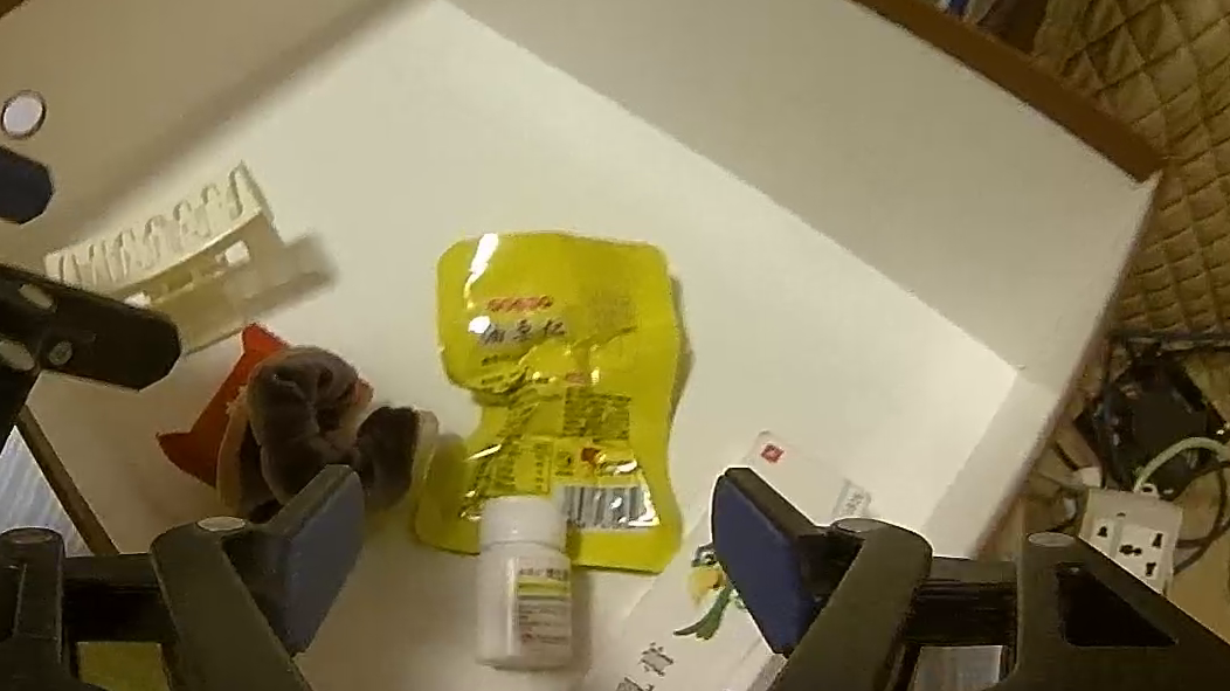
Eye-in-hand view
[request] will need to grip the small white pill bottle, how wide is it
A rough figure will do. Use a full sentence.
[reply] The breadth of the small white pill bottle is about 26 mm.
[request] Quick one: depth of the small white pill bottle? A rough figure will do. Use a full sentence.
[reply] The small white pill bottle is at a depth of 232 mm.
